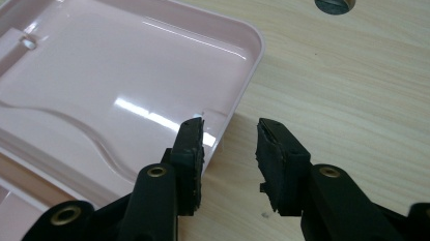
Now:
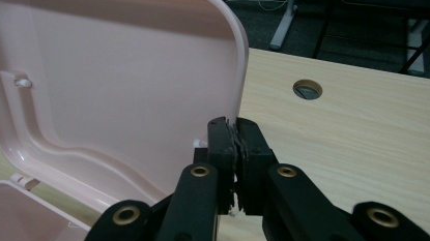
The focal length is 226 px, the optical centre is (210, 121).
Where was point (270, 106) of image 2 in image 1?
[280, 22]
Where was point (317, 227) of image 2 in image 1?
on the gripper
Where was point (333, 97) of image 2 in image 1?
[368, 12]
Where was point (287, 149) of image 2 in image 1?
[295, 81]
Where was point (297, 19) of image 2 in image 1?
out of view
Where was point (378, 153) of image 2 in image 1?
[414, 91]
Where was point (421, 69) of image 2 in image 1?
out of view
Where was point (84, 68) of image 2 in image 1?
out of view
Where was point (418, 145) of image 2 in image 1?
out of view
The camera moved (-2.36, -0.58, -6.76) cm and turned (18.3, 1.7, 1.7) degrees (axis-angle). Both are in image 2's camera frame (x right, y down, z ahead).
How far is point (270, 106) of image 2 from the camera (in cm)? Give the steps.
Same point in image 1: (280, 22)
Lens distortion: small
Corrected for the turn = (280, 22) rotated by (-18.3, -1.7, -1.7) degrees = (266, 99)
Shift in y = 99 - 106 = -7 px, too small to triangulate
Depth ≈ 37.9 cm
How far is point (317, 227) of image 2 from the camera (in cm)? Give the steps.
Same point in image 1: it moves with the camera, so can't triangulate
Depth ≈ 5.0 cm
